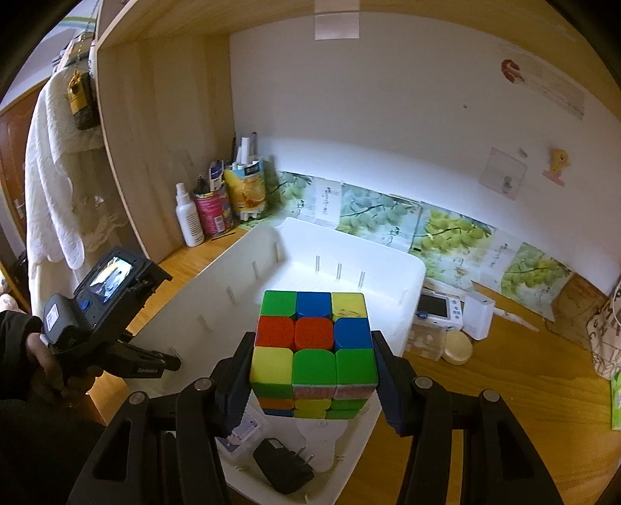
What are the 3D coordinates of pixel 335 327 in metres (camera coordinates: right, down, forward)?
(0.010, 0.026, 0.112)

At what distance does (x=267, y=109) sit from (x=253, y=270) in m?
0.348

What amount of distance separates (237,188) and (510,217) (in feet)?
1.796

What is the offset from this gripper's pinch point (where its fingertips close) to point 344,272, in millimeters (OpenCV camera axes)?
(47, -39, 252)

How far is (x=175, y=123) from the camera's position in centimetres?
33.5

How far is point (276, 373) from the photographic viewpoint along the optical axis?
0.095 metres

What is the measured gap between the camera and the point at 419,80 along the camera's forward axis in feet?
0.858

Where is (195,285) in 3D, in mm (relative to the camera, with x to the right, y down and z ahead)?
(-148, 15, 273)

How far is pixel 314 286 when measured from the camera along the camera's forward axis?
387 millimetres

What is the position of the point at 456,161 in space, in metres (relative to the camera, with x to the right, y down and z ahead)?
(0.240, -0.189, 0.320)

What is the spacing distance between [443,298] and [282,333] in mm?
315

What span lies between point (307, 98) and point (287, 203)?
0.838 feet

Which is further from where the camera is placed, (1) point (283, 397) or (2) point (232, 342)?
(2) point (232, 342)

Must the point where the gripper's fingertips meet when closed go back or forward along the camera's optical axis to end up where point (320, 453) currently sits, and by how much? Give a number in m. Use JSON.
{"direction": "forward", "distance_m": 0.072}

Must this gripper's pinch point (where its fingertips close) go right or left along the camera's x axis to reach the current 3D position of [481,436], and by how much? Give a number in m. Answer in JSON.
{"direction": "right", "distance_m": 0.052}

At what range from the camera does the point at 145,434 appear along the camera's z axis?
48 millimetres

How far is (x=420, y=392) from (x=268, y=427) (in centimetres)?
21.8

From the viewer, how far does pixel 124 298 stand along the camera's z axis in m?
0.149

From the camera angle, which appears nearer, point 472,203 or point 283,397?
point 283,397

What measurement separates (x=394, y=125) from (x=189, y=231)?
1.458ft

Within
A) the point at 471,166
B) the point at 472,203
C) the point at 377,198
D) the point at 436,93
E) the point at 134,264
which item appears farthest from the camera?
the point at 377,198

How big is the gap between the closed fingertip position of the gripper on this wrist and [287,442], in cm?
16.8

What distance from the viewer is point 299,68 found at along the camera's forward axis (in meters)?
0.330

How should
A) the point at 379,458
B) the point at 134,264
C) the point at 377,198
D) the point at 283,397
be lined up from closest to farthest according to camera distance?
1. the point at 283,397
2. the point at 134,264
3. the point at 379,458
4. the point at 377,198

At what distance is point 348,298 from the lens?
0.404 feet

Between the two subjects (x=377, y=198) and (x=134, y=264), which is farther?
(x=377, y=198)

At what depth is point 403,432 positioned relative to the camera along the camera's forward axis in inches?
2.57
